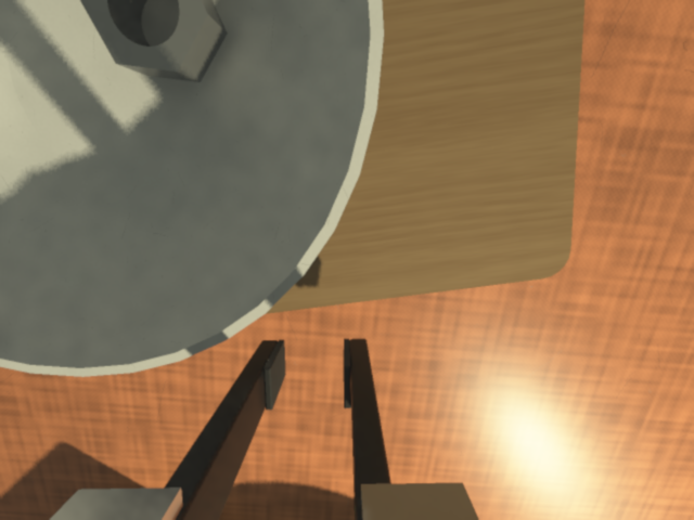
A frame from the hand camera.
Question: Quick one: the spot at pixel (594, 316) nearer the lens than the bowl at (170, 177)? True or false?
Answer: False

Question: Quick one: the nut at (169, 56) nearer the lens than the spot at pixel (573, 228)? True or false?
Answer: True

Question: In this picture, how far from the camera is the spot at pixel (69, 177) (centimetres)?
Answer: 13.1 centimetres from the camera.

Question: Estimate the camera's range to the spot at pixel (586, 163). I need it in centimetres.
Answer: 13.3 centimetres.

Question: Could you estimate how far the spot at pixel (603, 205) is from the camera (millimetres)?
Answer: The depth is 138 millimetres.

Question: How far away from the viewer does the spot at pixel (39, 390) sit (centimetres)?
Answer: Somewhere near 16.6 centimetres.

